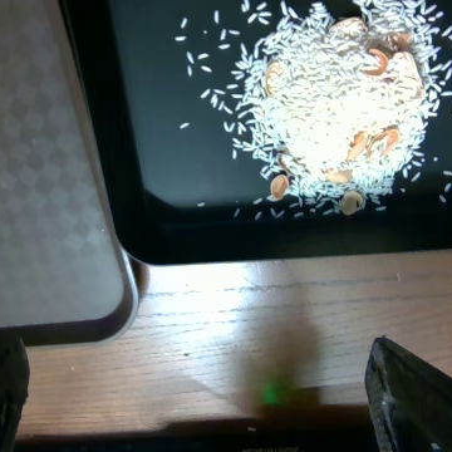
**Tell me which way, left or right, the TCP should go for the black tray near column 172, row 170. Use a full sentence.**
Compared with the jaws, the black tray near column 172, row 170 is off to the left.

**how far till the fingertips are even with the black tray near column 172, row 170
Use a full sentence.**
The forward distance from the fingertips along the gripper's axis to the black tray near column 172, row 170 is 18.4 cm.

